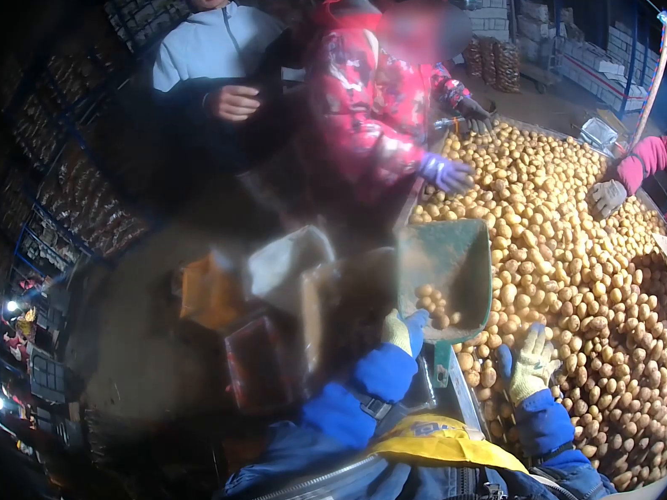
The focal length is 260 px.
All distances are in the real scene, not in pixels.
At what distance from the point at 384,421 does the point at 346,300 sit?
0.378 meters

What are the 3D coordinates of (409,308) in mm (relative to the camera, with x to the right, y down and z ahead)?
(149, 117, 491)

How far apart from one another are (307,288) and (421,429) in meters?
0.434

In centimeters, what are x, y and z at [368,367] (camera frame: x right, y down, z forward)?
(5.4, 18.7, 37.8)

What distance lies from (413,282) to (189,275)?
3.310ft

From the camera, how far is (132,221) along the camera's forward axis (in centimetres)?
227.0

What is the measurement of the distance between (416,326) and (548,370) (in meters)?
0.302

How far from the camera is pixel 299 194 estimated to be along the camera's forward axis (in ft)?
4.138

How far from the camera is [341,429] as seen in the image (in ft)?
1.028

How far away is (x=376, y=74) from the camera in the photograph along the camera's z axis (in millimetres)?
553

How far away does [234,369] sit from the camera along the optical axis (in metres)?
0.737

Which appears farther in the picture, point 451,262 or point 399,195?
point 399,195

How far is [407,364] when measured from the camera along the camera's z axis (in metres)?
0.396

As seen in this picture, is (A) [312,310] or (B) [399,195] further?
(B) [399,195]

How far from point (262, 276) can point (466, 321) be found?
66.5 cm

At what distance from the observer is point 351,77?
1.668 ft

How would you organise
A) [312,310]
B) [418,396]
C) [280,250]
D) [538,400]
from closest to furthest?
[538,400], [418,396], [312,310], [280,250]

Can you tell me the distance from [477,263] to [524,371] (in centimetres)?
23.5

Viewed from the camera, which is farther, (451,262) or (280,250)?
(280,250)

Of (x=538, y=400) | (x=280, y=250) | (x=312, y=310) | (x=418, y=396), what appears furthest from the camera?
(x=280, y=250)

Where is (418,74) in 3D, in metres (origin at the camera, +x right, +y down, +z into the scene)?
(0.235, -0.503, 0.587)

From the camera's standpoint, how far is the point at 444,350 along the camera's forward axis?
0.406 meters

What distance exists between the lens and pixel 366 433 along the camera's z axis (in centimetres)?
33.3
